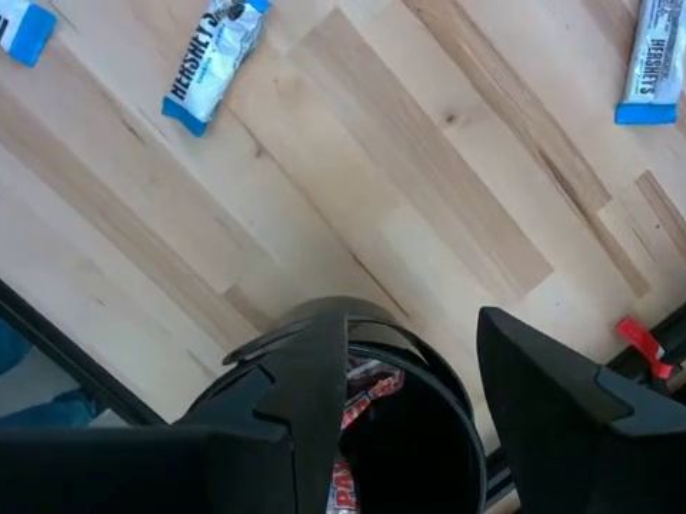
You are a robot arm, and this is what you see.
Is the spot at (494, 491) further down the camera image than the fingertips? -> Yes.
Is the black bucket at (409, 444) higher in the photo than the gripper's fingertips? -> No.
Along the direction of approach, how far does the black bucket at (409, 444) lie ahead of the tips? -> 12.3 centimeters.
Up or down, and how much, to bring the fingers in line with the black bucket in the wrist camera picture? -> 14.8 centimeters down.
